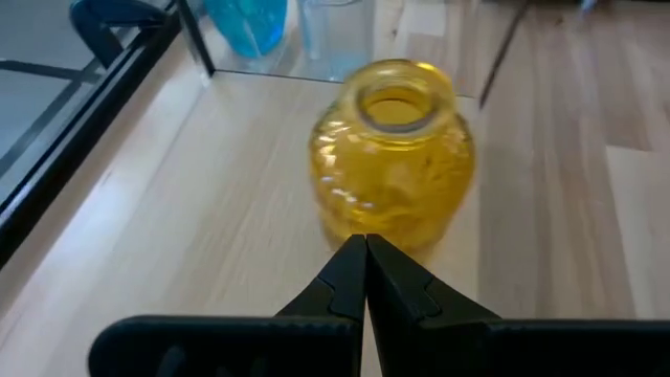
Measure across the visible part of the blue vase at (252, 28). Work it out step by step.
Physical size ≈ 6.3 cm
Edge pixels: (218, 28), (283, 28)
Apparent size = 283 − 218 = 65 px
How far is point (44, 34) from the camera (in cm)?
193.3
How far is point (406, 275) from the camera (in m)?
0.076
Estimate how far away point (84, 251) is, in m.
0.237
